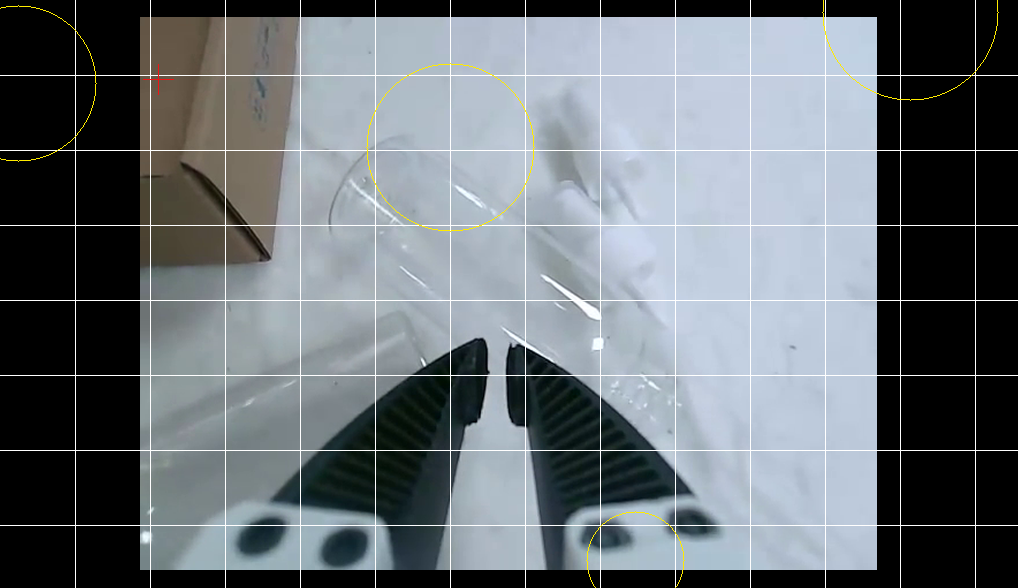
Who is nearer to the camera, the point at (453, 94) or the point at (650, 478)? point at (650, 478)
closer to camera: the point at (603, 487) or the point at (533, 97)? point at (603, 487)
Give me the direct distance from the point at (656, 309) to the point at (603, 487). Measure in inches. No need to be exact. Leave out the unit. 4
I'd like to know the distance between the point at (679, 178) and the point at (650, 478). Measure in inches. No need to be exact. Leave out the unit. 6
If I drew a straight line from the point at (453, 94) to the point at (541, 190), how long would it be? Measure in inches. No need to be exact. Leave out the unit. 2
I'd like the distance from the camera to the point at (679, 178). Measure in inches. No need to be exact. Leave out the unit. 8
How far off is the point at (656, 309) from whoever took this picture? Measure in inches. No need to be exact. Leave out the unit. 7
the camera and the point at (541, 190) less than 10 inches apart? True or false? True.
